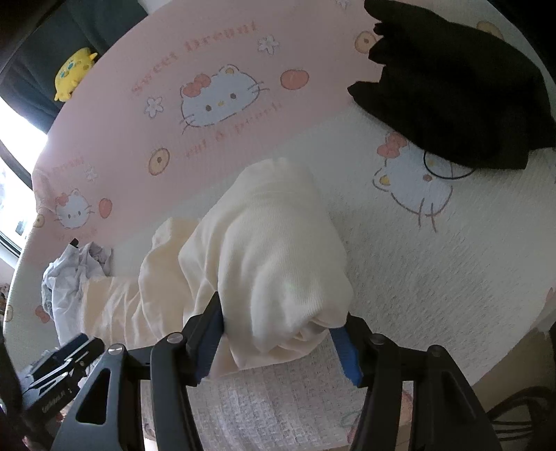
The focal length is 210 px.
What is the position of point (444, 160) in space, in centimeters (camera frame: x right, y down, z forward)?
(19.4, -8.8, 17.7)

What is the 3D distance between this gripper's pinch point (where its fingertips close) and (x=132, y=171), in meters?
0.521

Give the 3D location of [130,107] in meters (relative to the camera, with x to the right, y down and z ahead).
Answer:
(-0.361, -0.322, 0.363)

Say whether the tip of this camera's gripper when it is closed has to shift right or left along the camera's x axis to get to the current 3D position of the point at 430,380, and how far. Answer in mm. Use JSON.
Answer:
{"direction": "right", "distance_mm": 54}

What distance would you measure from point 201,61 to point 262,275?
53.2 centimetres

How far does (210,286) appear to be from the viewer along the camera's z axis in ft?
0.390

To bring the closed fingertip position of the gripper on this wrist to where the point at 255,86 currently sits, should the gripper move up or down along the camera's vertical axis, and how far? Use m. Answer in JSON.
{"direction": "up", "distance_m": 0.377}

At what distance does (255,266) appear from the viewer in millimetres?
100

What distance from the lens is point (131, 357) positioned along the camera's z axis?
0.064 metres

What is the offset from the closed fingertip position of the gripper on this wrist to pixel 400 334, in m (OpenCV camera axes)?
(0.096, 0.040, 0.004)

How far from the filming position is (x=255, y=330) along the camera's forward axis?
96mm

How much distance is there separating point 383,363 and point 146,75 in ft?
2.037

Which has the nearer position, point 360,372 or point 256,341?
point 360,372

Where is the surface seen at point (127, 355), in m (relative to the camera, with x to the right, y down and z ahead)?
(-0.062, 0.049, 0.063)

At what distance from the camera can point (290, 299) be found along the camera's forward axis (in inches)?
3.47

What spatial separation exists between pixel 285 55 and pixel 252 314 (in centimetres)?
53.9

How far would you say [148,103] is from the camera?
0.373 m

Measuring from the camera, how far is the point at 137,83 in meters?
0.333

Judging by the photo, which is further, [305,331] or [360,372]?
[305,331]

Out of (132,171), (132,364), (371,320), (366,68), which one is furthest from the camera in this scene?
(132,171)

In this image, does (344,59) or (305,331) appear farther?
(344,59)

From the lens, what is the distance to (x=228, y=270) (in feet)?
0.342

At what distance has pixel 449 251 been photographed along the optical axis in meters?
0.143

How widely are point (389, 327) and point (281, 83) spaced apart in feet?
1.585

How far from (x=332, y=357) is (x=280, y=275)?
0.109 m

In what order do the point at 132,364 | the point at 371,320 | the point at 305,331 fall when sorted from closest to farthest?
the point at 132,364
the point at 305,331
the point at 371,320

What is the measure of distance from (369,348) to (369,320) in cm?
9.3
